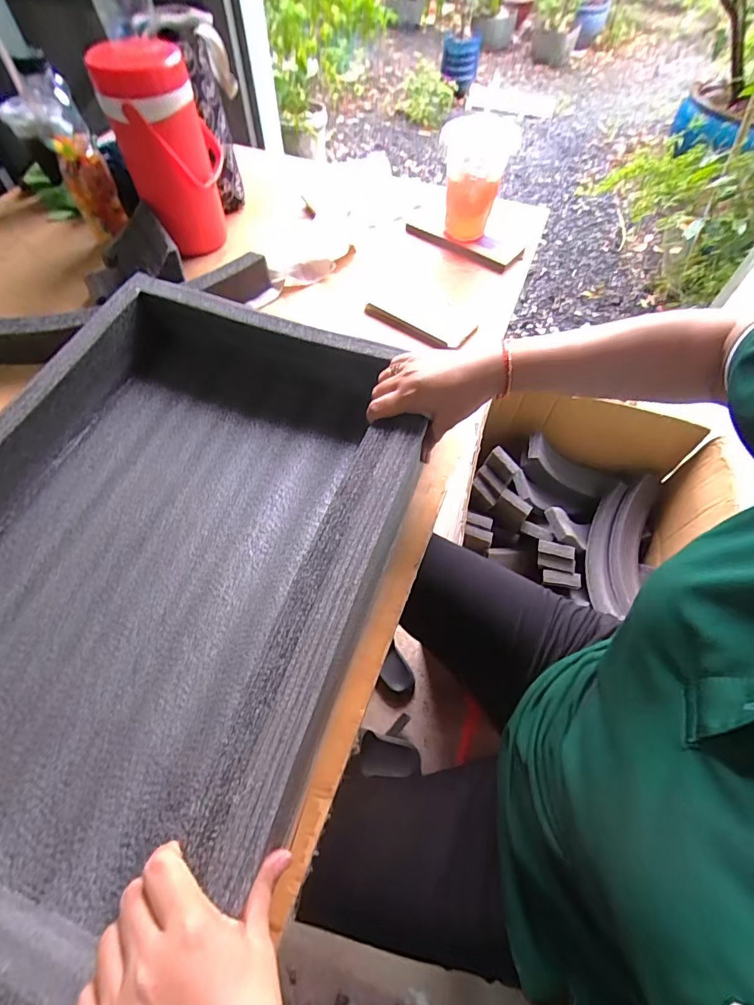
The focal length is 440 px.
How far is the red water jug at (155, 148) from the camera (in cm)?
65.0
